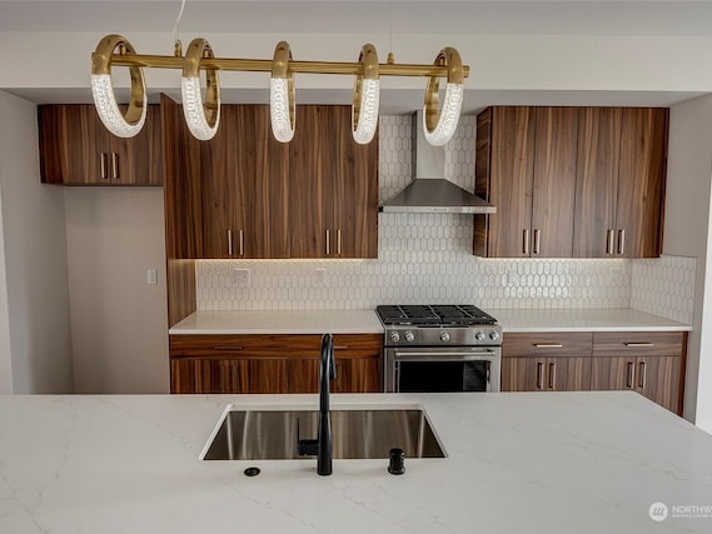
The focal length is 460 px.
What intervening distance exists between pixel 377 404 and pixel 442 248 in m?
2.20

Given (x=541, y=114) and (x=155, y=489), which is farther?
(x=541, y=114)

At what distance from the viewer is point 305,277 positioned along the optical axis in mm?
3743

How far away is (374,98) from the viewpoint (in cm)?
125

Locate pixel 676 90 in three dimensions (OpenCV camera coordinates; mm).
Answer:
(2042, -1126, 3016)

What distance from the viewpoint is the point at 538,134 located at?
3.43m

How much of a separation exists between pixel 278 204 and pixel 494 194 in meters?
1.60

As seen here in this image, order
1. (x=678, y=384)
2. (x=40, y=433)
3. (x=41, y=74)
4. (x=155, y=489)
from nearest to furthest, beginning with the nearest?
(x=155, y=489) → (x=40, y=433) → (x=41, y=74) → (x=678, y=384)

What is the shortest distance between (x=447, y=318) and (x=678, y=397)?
5.67 ft

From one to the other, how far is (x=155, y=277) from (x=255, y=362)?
1.18 metres

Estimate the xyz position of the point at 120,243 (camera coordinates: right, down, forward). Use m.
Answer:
(-1.85, -0.19, 3.58)

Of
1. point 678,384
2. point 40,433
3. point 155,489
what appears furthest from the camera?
point 678,384

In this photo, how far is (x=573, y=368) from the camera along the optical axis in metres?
3.25

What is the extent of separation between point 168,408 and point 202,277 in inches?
82.1

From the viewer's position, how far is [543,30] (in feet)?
9.28

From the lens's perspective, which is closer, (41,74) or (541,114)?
(41,74)

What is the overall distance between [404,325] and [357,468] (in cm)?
184

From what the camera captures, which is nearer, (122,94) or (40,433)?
(40,433)

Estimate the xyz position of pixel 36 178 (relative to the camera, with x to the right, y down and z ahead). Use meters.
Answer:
(-2.22, -0.62, 3.15)

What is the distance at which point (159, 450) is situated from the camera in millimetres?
1414

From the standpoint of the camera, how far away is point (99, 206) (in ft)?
11.6

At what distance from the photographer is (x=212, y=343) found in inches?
122

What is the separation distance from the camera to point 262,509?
114 cm
